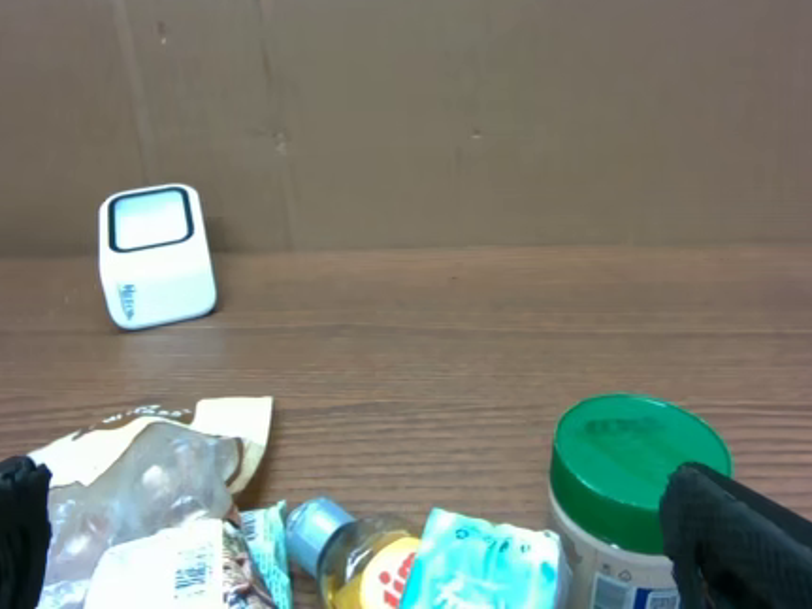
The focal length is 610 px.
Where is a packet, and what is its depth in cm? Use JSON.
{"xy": [487, 564], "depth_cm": 21.1}
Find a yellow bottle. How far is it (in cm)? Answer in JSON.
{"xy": [353, 551], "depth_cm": 26.0}
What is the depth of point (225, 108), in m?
0.605
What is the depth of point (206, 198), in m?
0.650
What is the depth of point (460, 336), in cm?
48.1
